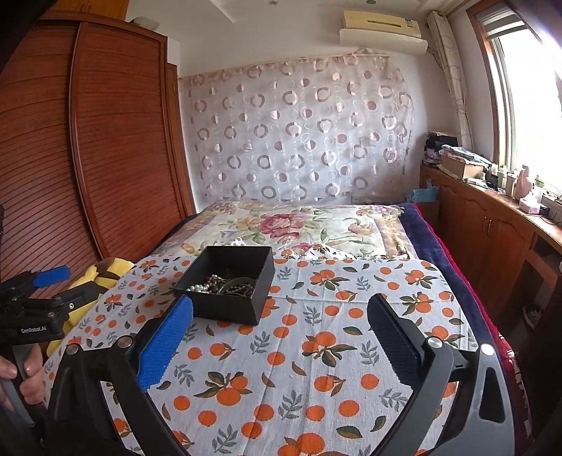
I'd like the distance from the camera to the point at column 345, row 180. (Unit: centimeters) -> Its depth is about 202.8 cm.
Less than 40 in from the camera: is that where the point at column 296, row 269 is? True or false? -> true
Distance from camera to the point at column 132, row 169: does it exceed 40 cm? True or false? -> true
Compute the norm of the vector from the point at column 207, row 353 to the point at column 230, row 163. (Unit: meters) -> approx 2.156 m
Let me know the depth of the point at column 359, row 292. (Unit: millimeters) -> Roughly 319 mm from the viewpoint.
